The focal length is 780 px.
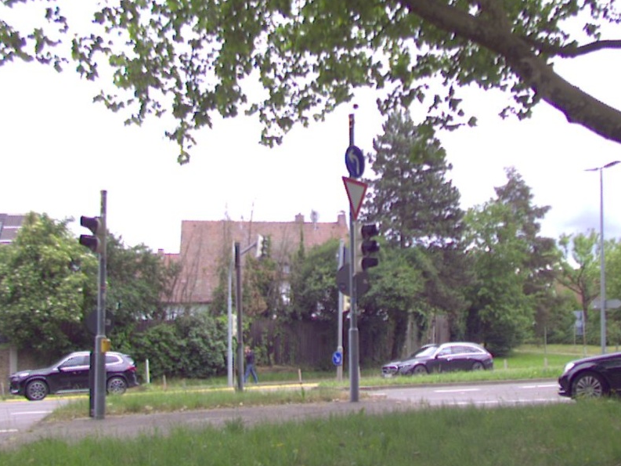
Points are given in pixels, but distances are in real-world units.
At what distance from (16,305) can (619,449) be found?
30536 millimetres

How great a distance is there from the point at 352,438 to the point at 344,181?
6.16 meters

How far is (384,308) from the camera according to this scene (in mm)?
39115

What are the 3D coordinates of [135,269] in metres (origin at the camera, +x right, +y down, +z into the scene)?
(-8.20, 1.69, 36.74)

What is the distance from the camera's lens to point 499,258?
5775 centimetres

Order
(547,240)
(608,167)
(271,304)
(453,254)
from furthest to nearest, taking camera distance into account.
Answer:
1. (547,240)
2. (453,254)
3. (271,304)
4. (608,167)

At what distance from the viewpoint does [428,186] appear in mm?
44854

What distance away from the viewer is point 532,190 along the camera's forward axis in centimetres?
6602

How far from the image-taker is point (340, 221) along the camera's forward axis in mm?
66526

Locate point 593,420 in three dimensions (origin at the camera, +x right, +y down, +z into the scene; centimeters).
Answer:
(327, 209, 881)

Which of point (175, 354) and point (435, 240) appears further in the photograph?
point (435, 240)

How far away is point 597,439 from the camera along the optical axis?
7.63 metres

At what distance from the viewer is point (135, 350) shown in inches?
1449

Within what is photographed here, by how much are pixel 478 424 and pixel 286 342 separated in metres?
34.0

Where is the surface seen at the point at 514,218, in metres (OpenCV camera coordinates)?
(15.75, -0.99, 60.49)

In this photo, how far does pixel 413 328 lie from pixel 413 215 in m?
9.65

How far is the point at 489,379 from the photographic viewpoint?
26634 mm

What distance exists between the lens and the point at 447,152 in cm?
801

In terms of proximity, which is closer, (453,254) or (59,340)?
(59,340)

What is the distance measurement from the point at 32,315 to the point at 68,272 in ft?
8.18

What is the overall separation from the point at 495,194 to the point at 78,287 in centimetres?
4150

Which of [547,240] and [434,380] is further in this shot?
[547,240]

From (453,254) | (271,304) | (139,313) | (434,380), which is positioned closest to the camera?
(434,380)
